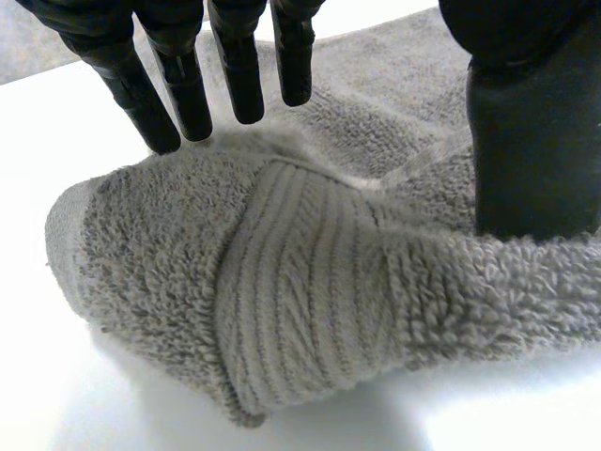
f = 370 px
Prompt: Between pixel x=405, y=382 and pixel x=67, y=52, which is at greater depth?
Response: Pixel x=67, y=52.

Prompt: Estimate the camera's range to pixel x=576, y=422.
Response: 18.4 centimeters.

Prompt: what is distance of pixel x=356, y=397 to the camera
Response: 19.8 centimeters.

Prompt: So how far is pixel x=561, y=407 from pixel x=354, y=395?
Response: 10.5 centimeters.

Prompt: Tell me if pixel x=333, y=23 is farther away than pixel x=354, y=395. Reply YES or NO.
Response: YES.

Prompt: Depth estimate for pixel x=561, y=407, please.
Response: 18.8 centimeters.

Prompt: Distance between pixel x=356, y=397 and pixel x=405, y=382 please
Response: 2.8 centimeters.

